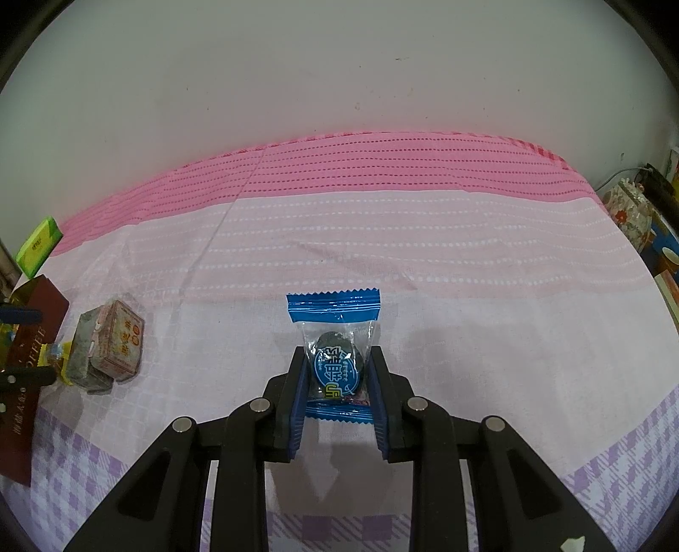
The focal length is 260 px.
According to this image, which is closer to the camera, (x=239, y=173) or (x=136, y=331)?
(x=136, y=331)

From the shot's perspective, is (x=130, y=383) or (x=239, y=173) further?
(x=239, y=173)

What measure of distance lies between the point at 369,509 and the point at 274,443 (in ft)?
0.26

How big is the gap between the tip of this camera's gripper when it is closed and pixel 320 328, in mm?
24

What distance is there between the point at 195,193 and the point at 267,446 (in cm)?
29.3

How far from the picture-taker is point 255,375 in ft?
0.46

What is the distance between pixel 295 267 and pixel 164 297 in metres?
0.11

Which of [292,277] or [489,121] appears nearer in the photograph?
[292,277]

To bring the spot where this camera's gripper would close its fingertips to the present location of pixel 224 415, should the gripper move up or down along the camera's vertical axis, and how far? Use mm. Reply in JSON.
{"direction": "down", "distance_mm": 36}

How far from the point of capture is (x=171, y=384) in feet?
0.44

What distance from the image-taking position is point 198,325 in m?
0.16

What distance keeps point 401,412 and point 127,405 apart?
174mm

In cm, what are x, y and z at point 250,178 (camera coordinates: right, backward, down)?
(-10.0, -26.8, -12.4)

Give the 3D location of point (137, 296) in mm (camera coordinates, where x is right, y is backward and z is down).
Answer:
(-171, -176, 8)

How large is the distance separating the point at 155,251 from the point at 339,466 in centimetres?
23.9

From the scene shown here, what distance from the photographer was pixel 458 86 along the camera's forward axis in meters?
0.22

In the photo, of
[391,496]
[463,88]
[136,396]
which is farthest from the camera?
[463,88]

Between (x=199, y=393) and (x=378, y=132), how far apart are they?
1.039ft

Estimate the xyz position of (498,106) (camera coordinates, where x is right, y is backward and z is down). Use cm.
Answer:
(21.3, -23.6, -24.1)

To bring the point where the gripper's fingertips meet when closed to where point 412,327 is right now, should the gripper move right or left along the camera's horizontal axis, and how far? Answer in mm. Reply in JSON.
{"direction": "right", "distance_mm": 46}

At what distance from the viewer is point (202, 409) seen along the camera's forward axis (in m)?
0.13

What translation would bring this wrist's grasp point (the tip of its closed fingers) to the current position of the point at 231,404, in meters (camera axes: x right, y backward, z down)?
(-0.061, 0.000, 0.030)

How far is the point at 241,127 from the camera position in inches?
10.08

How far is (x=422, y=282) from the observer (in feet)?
0.59

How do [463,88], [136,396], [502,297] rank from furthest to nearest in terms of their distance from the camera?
[463,88] > [502,297] > [136,396]

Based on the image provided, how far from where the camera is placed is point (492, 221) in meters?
0.19

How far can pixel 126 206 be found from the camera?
0.862 ft
